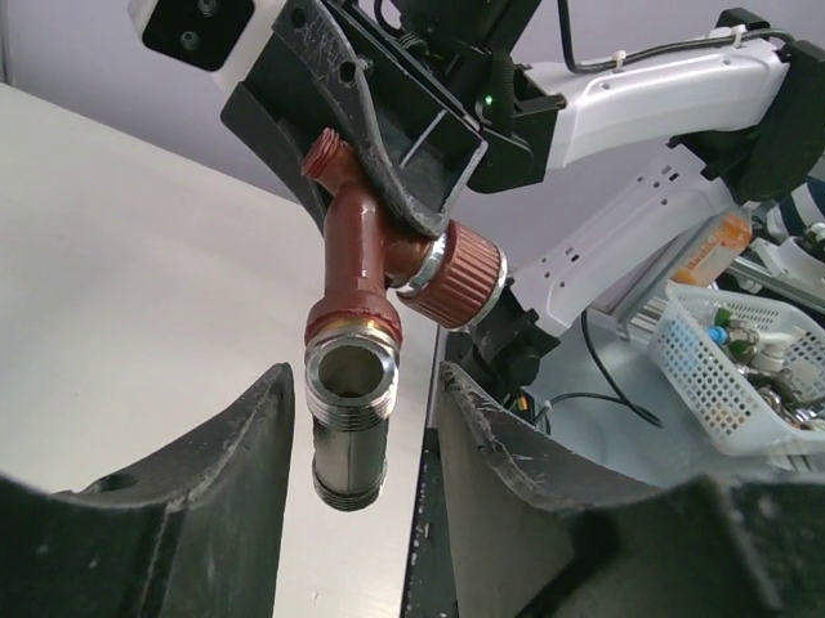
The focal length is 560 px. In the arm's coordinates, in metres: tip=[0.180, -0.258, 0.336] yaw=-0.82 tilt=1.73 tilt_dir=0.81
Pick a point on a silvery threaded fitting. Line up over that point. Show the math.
Silvery threaded fitting: pixel (351, 354)
Going straight down, the gripper lands at: (365, 376)
Error right in the image ≈ -0.008 m
Error up in the image ≈ -0.007 m (as if seen from straight overhead; perspective puts the point's pixel above the landing spot)
Image right, in the arm's axes = (cos(yaw), sin(yaw)) = (cos(-0.82), sin(-0.82)) = (0.682, -0.731)
Image up, in the arm's axes = (-sin(yaw), cos(yaw)) = (0.731, 0.682)
Move = error right × image right + error up × image up = -0.008 × (0.682, -0.731) + (-0.007) × (0.731, 0.682) = (-0.011, 0.001) m
Target = tip + move = (0.180, -0.258) + (-0.011, 0.001) = (0.169, -0.257) m
Distance to move = √((-0.011)² + 0.001²) = 0.011 m
Already lined up (within 0.02 m)? 0.011 < 0.02, so yes
